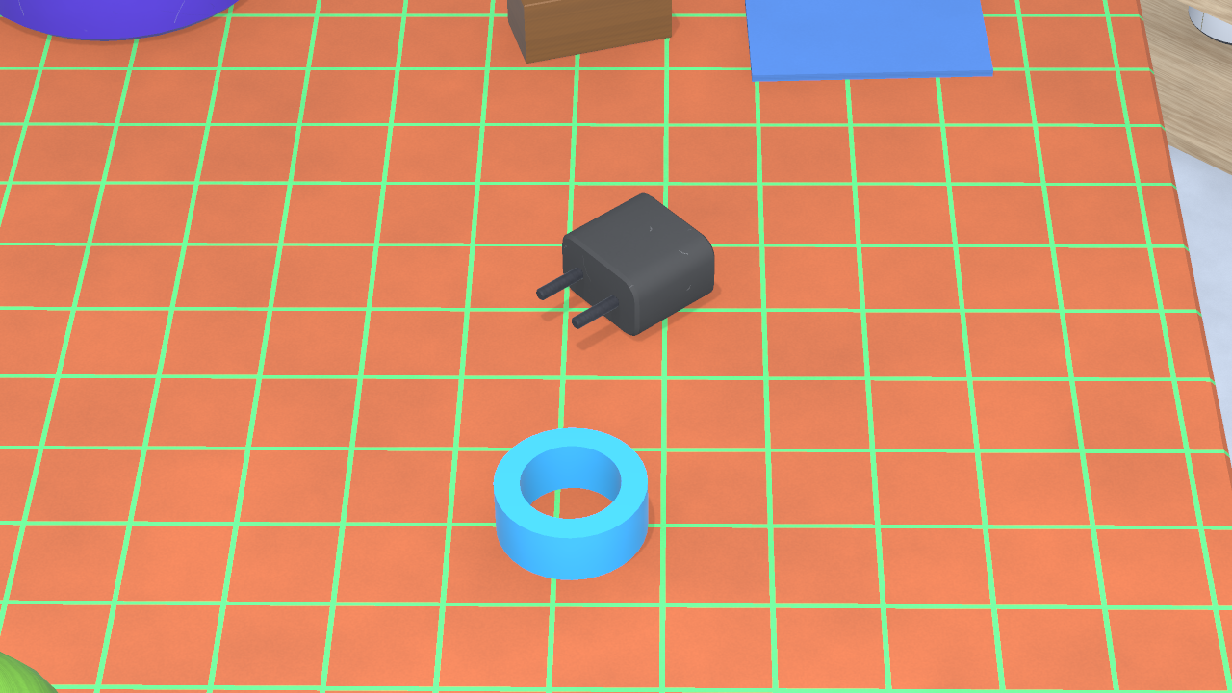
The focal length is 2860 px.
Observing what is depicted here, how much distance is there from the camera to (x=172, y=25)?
1.099 meters

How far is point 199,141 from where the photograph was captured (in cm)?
105.6

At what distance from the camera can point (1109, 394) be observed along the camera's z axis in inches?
37.43

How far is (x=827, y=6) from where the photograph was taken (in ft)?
3.632

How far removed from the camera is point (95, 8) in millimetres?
1086

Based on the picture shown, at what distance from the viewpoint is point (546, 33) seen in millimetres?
1080

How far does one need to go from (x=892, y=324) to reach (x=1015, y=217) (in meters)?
0.074

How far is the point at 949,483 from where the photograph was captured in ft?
3.023

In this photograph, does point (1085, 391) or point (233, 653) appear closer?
point (233, 653)

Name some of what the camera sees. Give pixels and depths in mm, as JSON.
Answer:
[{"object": "plug", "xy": [634, 266], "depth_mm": 962}]

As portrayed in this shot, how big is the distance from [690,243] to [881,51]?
0.158 metres

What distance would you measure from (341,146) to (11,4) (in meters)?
0.151

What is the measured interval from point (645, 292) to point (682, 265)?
0.017m

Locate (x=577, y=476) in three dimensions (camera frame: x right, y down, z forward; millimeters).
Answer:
(-13, 42, 918)

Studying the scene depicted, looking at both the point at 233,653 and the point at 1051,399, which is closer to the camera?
the point at 233,653

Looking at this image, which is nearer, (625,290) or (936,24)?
(625,290)

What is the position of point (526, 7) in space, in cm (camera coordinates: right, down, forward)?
(-3.3, -12.7, 106.9)

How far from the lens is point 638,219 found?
38.57 inches
